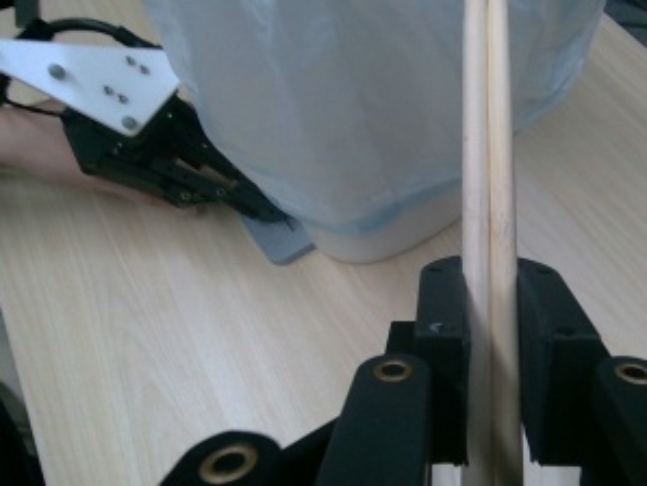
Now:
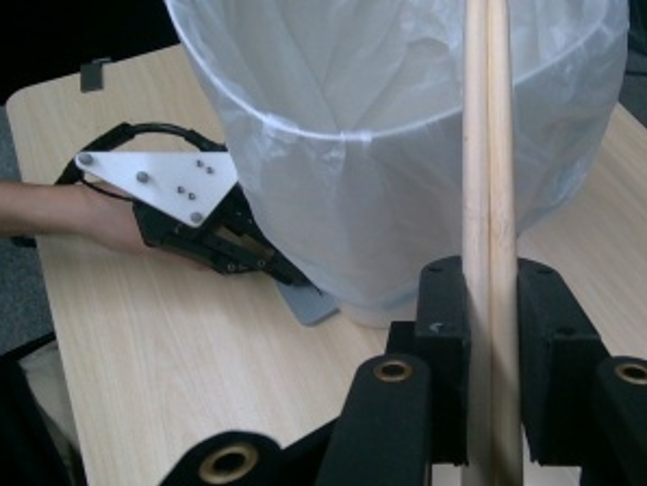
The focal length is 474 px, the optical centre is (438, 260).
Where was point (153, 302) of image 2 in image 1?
[105, 247]
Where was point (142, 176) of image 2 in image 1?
[56, 70]
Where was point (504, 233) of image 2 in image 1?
moved
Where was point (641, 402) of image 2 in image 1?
on the gripper
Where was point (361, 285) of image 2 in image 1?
[327, 192]
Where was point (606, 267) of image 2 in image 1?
[607, 191]
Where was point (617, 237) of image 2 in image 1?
[618, 159]
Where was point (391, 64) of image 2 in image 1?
out of view
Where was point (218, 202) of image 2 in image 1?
[156, 109]
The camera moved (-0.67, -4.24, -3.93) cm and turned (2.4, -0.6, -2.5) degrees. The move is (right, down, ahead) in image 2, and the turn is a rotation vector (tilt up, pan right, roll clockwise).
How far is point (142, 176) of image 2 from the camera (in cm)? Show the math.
Match in image 1: (56, 70)
Lens distortion: small
With the camera's turn undone = (56, 70) rotated by (-2.4, 0.6, 2.5) degrees = (78, 78)
Disparity in y = 78 - 176 = -98 px
Pixels from centre = 78 - 260 = -182 px
Depth = (focal length * move down - pixels from centre * move ahead) / disparity = (474 * (-4.24) - (-182) * (-3.93)) / (-98) = (-2009.76 - 715.26) / (-98) = -2725.02 / (-98) = 27.8 cm
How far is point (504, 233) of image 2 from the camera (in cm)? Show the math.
Match in image 1: it moved, so can't triangulate
Estimated depth ~ 9.9 cm
